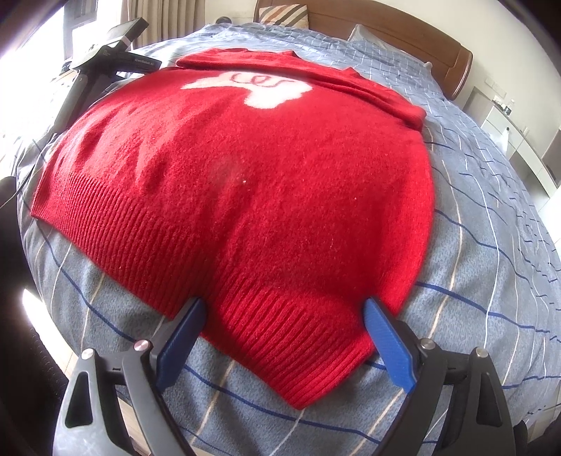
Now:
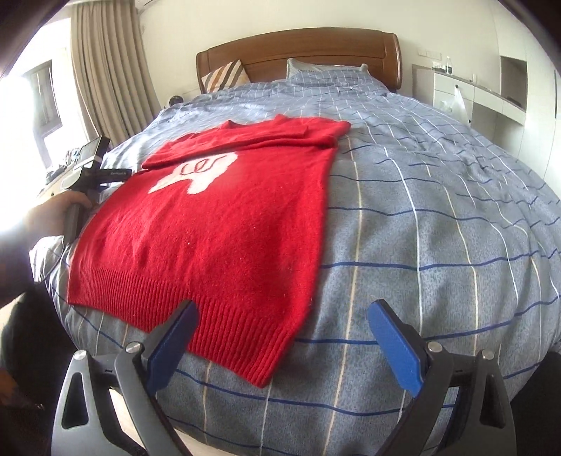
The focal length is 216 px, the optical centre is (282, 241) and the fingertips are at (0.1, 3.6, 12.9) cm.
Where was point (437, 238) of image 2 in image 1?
[506, 288]
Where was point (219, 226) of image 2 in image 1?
[300, 171]
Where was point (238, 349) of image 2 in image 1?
[287, 361]
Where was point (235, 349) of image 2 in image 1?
[282, 360]
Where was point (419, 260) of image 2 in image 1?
[491, 305]
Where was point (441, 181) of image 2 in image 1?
[508, 224]
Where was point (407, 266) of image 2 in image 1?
[483, 308]
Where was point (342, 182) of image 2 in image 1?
[441, 181]
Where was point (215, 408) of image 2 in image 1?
[223, 419]
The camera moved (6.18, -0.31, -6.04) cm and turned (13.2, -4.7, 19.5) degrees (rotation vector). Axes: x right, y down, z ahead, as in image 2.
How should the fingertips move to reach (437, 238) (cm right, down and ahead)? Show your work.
Same point in image 1: (506, 288)
Lens distortion: too large to triangulate
Estimated depth ≈ 13.6 cm
Right of the camera ≈ 12.0 cm
Down from the camera ≈ -0.2 cm
From the fingertips = (right, down, depth) − fingertips = (12.0, -0.2, 13.6) − (0.1, 3.6, 12.9) = (11.9, -3.8, 0.7) cm
Would closing now pinch that exact spot? no
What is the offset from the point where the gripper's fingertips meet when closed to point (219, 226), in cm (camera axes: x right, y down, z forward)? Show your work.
Same point in image 1: (300, 171)
Lens distortion: small
Without the rotation = (300, 171) rotated by (-13.2, 4.7, -19.5) degrees = (301, 217)
Parallax in x = 301 − 219 = 82 px
Pixels from centre = 301 − 282 = 19 px
Depth = (focal length × move right − pixels from centre × move ahead) / parallax = (216 × 6.18 − 19 × (-6.04)) / 82 = (1334.88 − (-114.76)) / 82 = 1449.64 / 82 = 17.7 cm
Right of the camera ≈ -5.3 cm
Down from the camera ≈ -1.3 cm
From the fingertips = (right, down, depth) − fingertips = (-5.3, -1.3, 17.7) − (0.1, 3.6, 12.9) = (-5.4, -4.9, 4.8) cm
Would closing now pinch that exact spot? no
